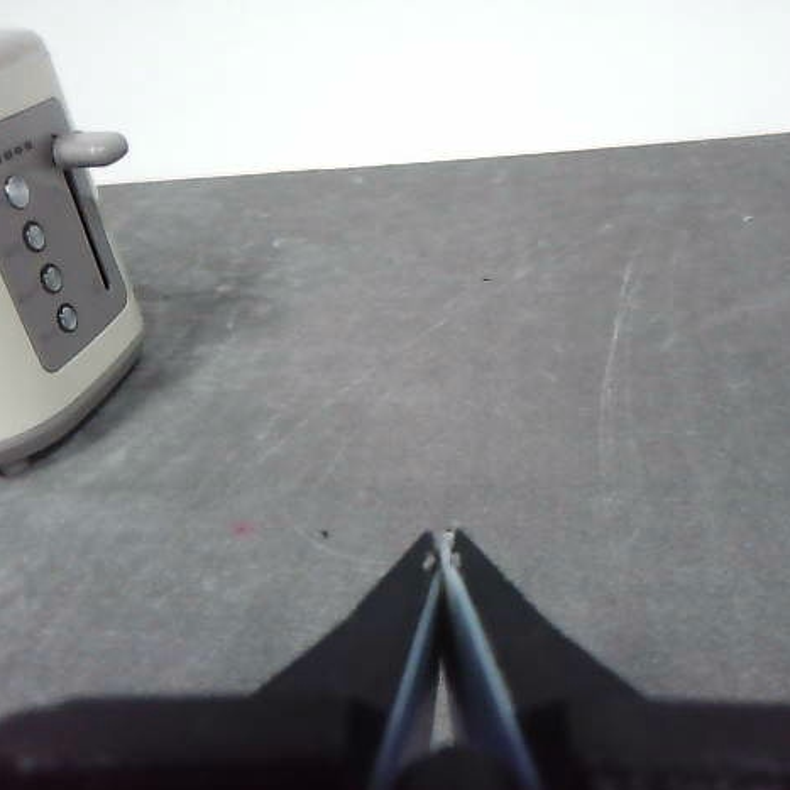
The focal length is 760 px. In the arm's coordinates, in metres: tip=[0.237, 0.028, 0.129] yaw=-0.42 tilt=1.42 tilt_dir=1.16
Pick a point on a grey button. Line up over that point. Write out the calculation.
Grey button: pixel (17, 193)
Where the gripper would land: below the picture
Offset right in the picture ≈ -0.188 m
Offset up in the picture ≈ 0.247 m
Picture right, in the arm's axes = (cos(yaw), sin(yaw)) = (cos(-0.42), sin(-0.42)) = (0.913, -0.408)
Picture up, in the arm's axes = (-sin(yaw), cos(yaw)) = (0.408, 0.913)
Move = offset right * picture right + offset up * picture up = -0.188 * (0.913, -0.408) + 0.247 * (0.408, 0.913) = (-0.071, 0.302) m
Goal = tip + move = (0.237, 0.028) + (-0.071, 0.302) = (0.166, 0.330) m
Length of the move = sqrt((-0.071)^2 + 0.302^2) = 0.310 m
Lined up before the move (within 0.02 m)? 0.310 >= 0.02, so no
